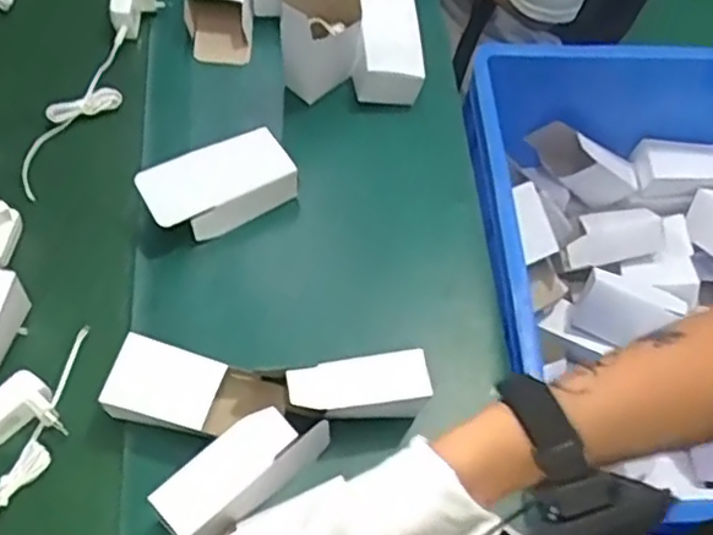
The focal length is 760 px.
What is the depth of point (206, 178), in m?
0.716
